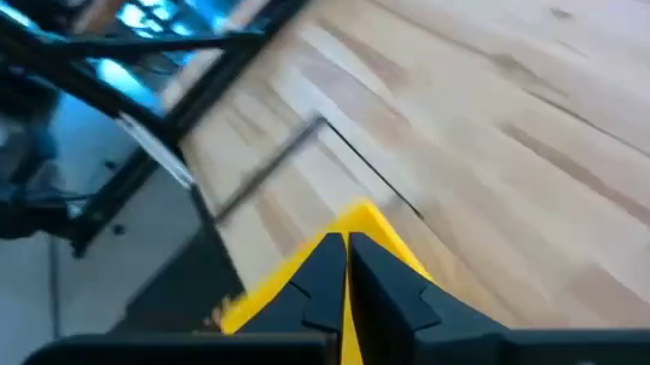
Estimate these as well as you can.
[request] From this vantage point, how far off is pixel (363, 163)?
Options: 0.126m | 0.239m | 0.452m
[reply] 0.452m
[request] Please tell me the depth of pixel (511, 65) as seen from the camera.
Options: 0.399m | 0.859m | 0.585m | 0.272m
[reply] 0.399m
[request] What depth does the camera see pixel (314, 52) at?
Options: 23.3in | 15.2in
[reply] 23.3in
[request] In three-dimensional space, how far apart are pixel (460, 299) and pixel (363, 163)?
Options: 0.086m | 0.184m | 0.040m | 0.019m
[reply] 0.184m
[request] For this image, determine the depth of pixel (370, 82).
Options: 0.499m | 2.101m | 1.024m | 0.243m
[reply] 0.499m
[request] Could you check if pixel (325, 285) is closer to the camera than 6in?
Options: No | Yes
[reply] Yes
